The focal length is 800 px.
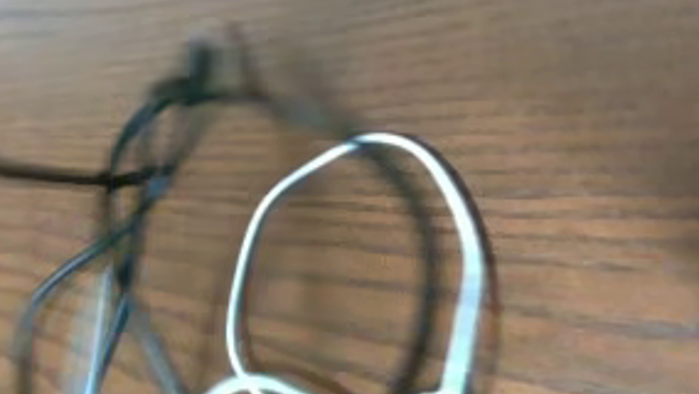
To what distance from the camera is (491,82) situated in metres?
0.261

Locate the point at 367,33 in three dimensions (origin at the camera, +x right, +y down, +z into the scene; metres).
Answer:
(0.007, -0.061, 0.299)

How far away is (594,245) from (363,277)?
0.252 feet

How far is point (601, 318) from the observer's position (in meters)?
0.216

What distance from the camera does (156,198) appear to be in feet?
1.110

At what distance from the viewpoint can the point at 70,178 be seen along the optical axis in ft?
1.243

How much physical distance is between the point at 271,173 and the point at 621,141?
131 millimetres

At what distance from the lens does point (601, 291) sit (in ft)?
0.716

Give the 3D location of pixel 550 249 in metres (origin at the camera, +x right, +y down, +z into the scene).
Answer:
(0.058, 0.015, 0.231)

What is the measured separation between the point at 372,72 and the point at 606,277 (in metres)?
0.116

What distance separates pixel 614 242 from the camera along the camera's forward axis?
0.723 feet

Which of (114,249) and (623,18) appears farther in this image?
(114,249)

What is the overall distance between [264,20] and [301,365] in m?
0.147

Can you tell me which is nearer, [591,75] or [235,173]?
[591,75]

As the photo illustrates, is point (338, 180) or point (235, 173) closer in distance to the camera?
point (338, 180)

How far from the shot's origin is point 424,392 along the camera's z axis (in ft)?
0.782

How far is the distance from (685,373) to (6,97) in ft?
1.235

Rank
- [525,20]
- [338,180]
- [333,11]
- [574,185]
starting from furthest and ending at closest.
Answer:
[333,11], [338,180], [525,20], [574,185]

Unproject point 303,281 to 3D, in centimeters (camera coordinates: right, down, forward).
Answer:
(-1.6, 3.0, 27.8)

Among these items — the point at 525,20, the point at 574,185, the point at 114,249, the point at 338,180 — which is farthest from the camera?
the point at 114,249

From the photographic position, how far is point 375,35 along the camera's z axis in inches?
11.65

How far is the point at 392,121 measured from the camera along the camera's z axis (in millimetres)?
278

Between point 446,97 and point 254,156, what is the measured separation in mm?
84
